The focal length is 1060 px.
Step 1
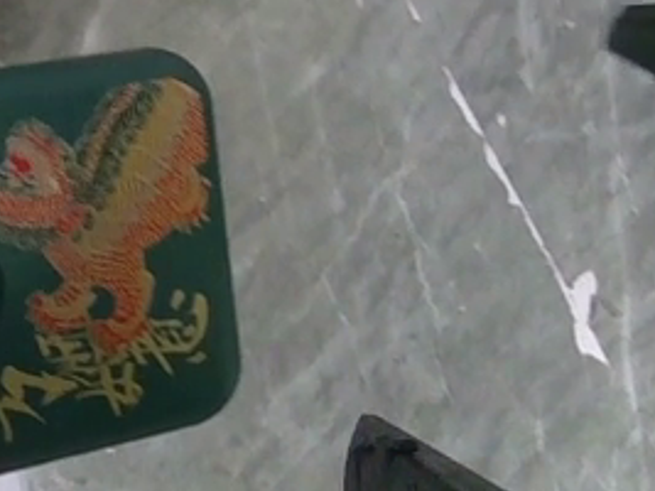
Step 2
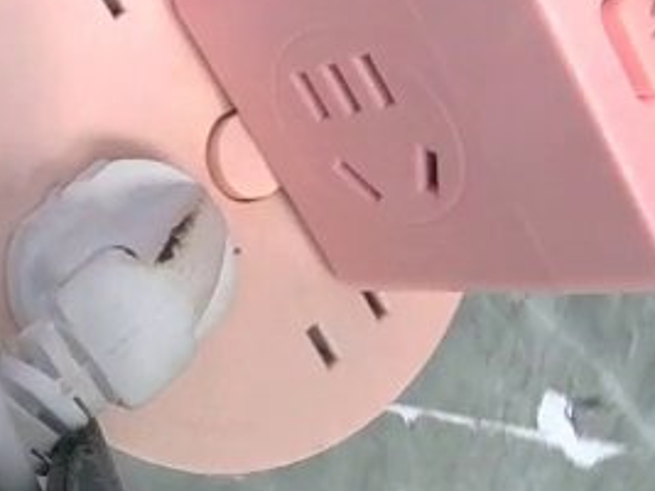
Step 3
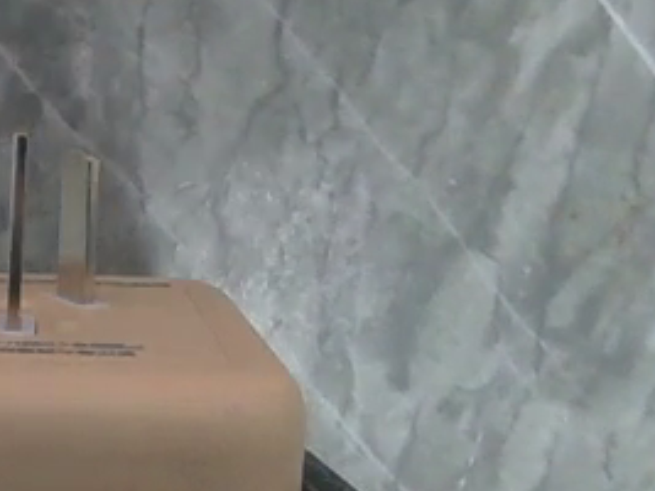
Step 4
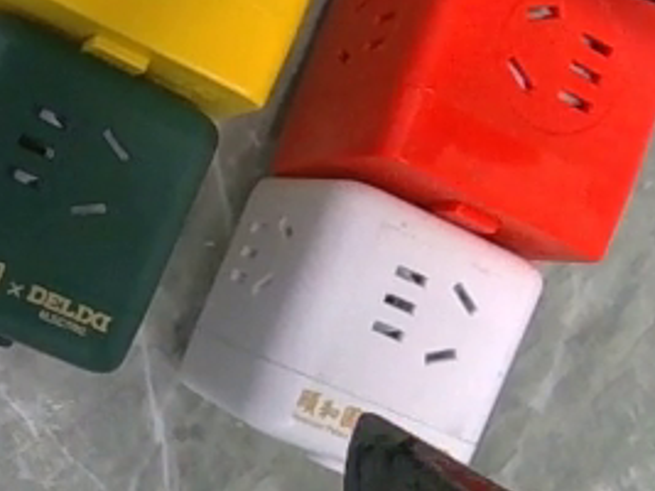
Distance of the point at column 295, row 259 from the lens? 235 mm
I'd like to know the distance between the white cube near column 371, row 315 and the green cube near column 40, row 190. 76 mm
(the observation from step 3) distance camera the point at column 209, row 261 176 mm
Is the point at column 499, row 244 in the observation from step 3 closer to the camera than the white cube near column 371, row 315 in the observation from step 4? yes
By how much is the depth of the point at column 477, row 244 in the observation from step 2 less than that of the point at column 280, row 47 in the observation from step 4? 70 mm
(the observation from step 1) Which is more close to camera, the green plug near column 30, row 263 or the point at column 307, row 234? the green plug near column 30, row 263
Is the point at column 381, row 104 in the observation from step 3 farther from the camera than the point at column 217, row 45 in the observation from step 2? yes
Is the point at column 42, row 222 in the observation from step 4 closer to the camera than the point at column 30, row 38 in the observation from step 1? yes
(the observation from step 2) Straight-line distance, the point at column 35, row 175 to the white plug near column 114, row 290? 28 mm
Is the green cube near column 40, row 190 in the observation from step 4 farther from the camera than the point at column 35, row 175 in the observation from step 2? yes
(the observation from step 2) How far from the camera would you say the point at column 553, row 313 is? 261 mm
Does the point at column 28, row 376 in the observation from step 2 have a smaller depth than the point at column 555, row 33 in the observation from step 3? yes
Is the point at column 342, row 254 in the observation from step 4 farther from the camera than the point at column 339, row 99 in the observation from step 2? yes
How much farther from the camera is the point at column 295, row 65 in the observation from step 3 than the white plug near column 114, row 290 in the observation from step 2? 43 mm
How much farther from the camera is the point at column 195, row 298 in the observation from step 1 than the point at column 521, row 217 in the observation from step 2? 25 mm
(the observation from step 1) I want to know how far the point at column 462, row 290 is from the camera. 350 mm
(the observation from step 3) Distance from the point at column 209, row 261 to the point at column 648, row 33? 79 mm
